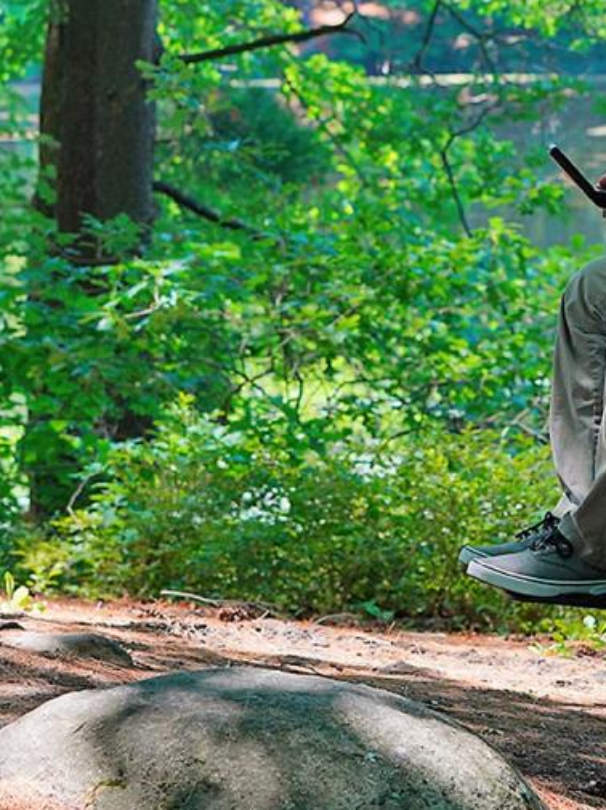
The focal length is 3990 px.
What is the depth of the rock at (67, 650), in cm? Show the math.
Endpoints: (3, 638), (132, 655)
Physical size: about 27.0 cm
Size in the image = sqrt((132 - 3)^2 + (655 - 638)^2) = 130 px
Distance from the camera = focal length * physical size / size in the image = 3990 * 27.0 / 130 = 828.7 cm
